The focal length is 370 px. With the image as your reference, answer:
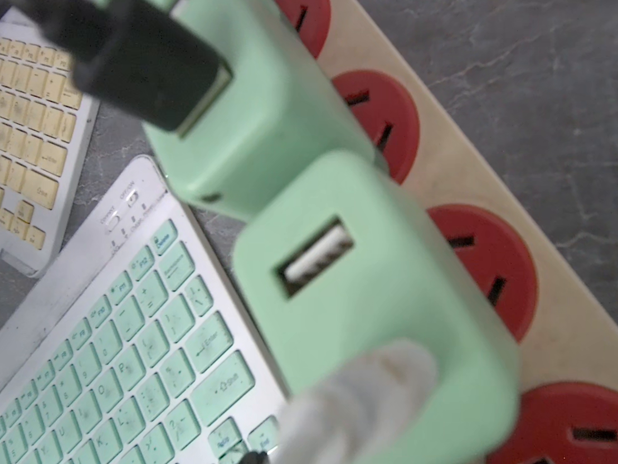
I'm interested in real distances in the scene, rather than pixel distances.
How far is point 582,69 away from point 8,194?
0.29 meters

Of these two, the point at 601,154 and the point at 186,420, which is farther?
the point at 186,420

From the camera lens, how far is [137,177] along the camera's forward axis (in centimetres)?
18.1

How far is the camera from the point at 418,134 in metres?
0.09

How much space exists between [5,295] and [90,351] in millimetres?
88

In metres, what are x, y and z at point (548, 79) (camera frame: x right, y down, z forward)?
(0.071, -0.042, 0.107)

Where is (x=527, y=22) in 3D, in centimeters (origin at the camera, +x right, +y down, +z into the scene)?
(6.7, -5.9, 11.2)

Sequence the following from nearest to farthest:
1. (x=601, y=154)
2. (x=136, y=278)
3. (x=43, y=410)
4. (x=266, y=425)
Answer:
(x=601, y=154), (x=266, y=425), (x=136, y=278), (x=43, y=410)

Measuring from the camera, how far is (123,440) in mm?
165

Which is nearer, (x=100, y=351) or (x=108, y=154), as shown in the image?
(x=100, y=351)

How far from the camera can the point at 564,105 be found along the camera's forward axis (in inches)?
4.08

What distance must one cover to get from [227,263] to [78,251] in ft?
0.29

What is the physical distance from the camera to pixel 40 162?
0.22m

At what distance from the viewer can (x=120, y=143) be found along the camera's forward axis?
0.654ft

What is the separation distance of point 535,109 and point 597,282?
0.05 m

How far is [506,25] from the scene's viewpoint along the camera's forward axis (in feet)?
0.38

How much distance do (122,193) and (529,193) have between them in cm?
17.1

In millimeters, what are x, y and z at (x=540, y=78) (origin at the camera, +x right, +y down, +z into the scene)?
(69, -42, 108)

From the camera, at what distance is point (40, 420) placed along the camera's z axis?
0.640 feet

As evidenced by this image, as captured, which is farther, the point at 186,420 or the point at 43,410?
the point at 43,410

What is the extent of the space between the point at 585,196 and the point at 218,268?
12.9 centimetres

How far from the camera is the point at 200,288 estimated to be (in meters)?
0.15

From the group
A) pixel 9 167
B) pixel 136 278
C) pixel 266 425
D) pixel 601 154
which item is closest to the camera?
pixel 601 154
